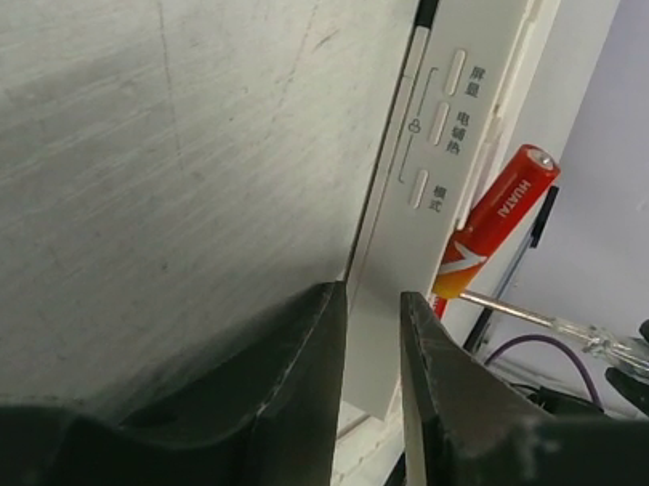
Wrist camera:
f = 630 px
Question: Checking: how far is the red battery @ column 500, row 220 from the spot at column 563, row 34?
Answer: approx. 21.7 cm

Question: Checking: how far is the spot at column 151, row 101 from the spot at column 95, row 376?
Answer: approx. 3.7 cm

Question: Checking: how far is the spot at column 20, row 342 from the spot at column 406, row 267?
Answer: approx. 9.7 cm

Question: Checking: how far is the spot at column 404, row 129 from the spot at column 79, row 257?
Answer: approx. 8.4 cm

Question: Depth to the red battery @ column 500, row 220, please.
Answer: approx. 14.5 cm

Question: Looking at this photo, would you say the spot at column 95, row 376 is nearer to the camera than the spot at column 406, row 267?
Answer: yep

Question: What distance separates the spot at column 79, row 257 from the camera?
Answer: approx. 7.2 cm

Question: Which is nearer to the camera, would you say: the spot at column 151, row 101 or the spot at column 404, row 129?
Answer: the spot at column 151, row 101

